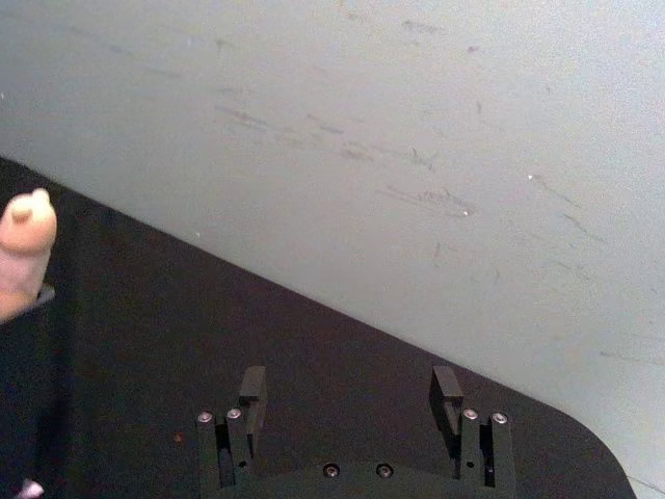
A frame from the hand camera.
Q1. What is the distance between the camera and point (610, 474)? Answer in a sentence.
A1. The range from the camera to point (610, 474) is 0.355m.

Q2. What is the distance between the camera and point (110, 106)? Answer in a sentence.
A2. The range from the camera to point (110, 106) is 0.448m.

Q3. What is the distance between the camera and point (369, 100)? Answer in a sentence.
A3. The range from the camera to point (369, 100) is 0.370m.

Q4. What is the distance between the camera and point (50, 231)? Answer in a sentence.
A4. The range from the camera to point (50, 231) is 0.145m.

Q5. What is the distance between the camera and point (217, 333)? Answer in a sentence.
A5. The range from the camera to point (217, 333) is 0.357m.

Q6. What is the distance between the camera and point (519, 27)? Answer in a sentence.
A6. The range from the camera to point (519, 27) is 0.318m.

